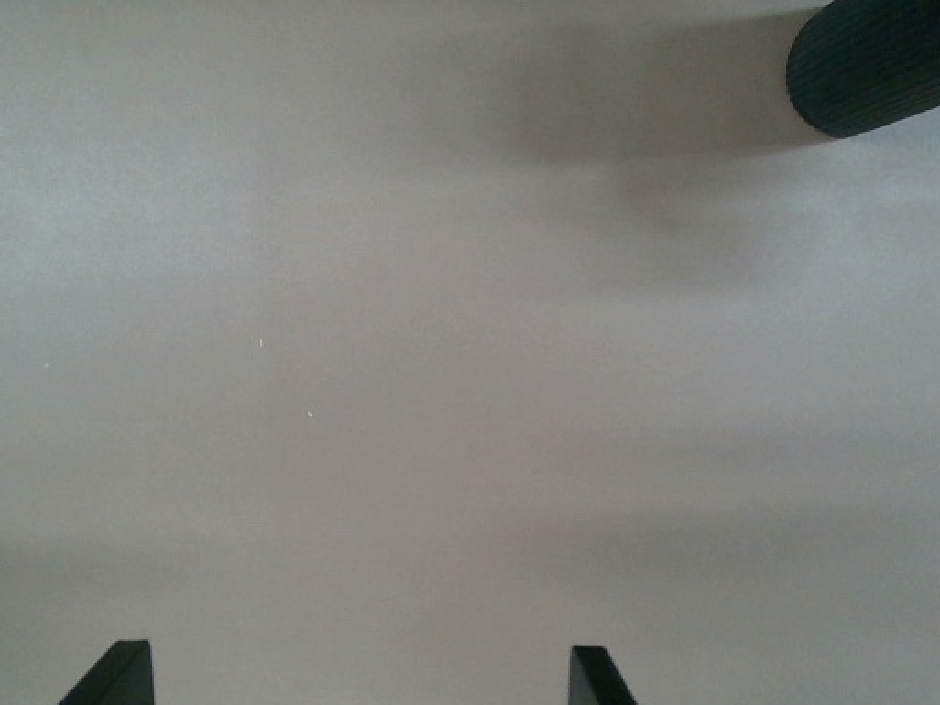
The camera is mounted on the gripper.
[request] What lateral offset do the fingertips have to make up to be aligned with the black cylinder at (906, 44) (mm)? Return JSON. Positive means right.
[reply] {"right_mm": 282}
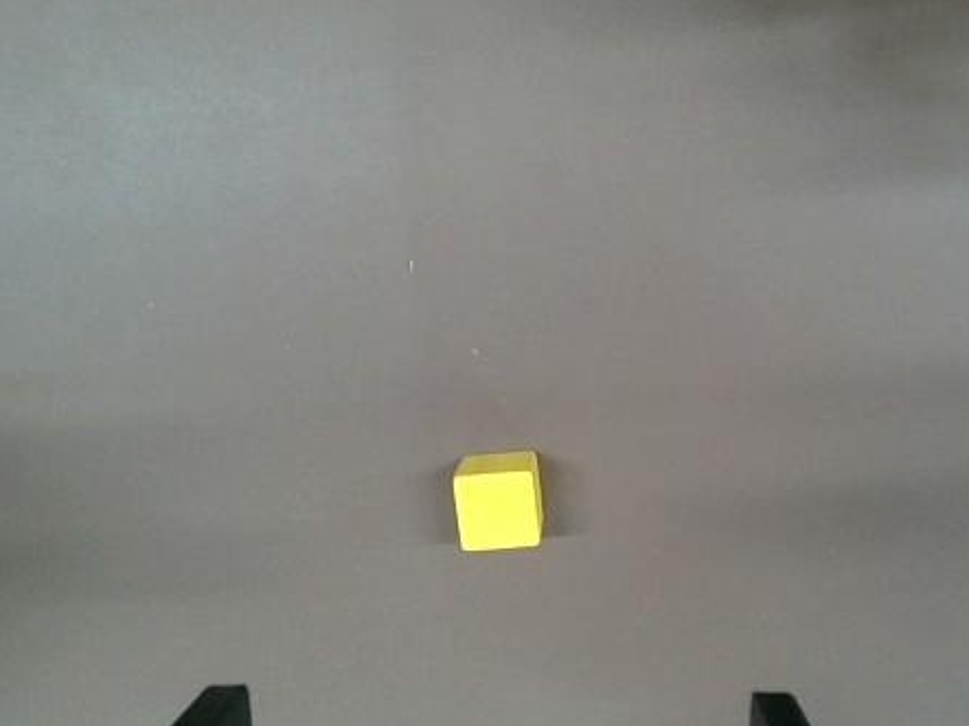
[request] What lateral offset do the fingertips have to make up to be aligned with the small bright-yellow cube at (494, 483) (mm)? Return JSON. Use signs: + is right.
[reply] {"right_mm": -28}
